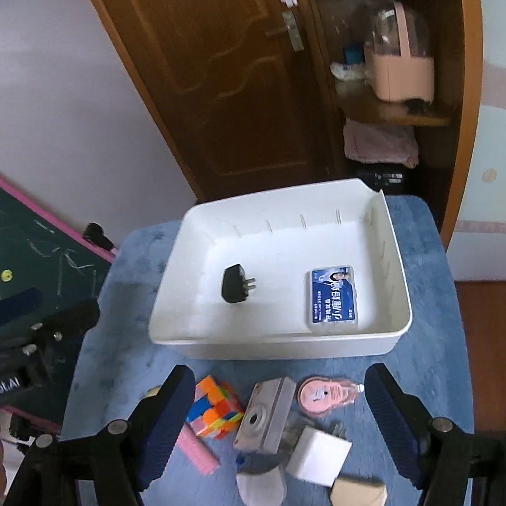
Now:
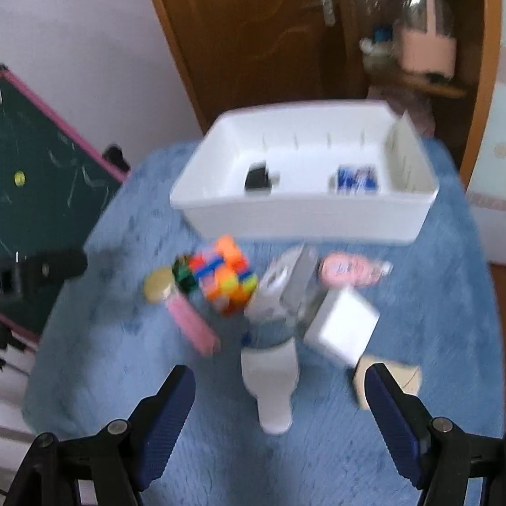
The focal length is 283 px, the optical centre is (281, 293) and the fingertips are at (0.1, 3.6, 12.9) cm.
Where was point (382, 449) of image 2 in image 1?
out of view
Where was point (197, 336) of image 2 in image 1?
[197, 459]
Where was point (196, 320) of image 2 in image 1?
[193, 443]
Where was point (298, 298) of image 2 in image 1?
[278, 436]
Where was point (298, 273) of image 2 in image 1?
[277, 409]
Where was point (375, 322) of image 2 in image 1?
[347, 451]
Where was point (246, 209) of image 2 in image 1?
[222, 346]
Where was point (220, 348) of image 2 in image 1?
[218, 466]
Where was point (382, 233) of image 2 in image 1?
[359, 351]
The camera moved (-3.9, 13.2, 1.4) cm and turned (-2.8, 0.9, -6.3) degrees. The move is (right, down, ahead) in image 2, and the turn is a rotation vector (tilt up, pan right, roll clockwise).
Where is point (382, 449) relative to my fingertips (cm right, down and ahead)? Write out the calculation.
Same point in image 1: out of view, so can't triangulate
Depth by eye: about 21.4 cm
Right of the camera: about 9.0 cm
Down from the camera: about 14.0 cm
From the fingertips = (right, down, depth) - fingertips = (9.0, 14.0, 21.4) - (0.1, 3.6, 12.9) = (8.9, 10.4, 8.5) cm
Between the fingers? no
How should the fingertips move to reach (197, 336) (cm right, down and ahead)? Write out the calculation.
Same point in image 1: (197, 459)
Lens distortion: too large to triangulate
Depth by eye: about 28.4 cm
Right of the camera: about -8.8 cm
Down from the camera: about 4.4 cm
From the fingertips = (right, down, depth) - fingertips = (-8.8, 4.4, 28.4) - (0.1, 3.6, 12.9) = (-8.9, 0.8, 15.5) cm
Between the fingers? no
